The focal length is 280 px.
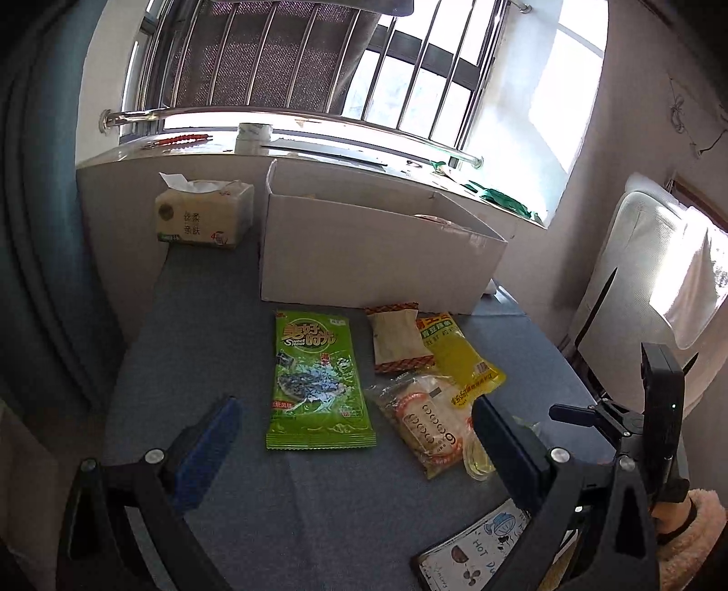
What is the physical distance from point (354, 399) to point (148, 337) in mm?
202

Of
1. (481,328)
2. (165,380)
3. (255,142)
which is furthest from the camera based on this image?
(255,142)

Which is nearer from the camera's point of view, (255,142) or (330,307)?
(330,307)

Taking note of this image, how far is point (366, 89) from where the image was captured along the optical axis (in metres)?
0.694

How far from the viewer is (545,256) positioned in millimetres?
734

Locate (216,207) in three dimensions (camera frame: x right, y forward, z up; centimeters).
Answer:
(-18.8, 31.6, 14.1)

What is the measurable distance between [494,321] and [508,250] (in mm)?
405

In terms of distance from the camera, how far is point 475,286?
343 millimetres

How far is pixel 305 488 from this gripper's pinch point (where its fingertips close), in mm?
92

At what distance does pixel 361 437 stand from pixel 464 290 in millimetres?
237

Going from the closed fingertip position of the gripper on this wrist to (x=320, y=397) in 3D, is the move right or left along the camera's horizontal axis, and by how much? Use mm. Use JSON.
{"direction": "left", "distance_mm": 29}

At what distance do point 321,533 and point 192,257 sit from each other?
350mm

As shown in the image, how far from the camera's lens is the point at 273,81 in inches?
23.82

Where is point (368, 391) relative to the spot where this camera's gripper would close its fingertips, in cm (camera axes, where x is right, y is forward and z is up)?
(0.9, 10.5, -3.2)

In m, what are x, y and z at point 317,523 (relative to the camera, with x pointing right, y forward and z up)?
(-0.026, 0.140, -0.132)

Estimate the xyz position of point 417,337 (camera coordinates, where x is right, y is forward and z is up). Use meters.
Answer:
(0.060, 0.281, -0.023)

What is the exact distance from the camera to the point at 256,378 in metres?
0.217

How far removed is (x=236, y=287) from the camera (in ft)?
0.993

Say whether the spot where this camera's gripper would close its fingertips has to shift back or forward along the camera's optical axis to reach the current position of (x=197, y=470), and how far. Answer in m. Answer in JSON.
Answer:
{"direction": "back", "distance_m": 0.066}

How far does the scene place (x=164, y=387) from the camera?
18.1 cm

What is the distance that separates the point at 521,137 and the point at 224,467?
110.2 centimetres

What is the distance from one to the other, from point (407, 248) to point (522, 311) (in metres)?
0.297

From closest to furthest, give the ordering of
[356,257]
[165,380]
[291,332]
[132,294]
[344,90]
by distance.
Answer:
[165,380] → [291,332] → [356,257] → [132,294] → [344,90]

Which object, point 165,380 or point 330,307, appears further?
point 330,307

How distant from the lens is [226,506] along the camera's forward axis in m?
0.131

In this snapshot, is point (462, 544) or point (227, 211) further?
point (227, 211)

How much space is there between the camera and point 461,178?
73.2 centimetres
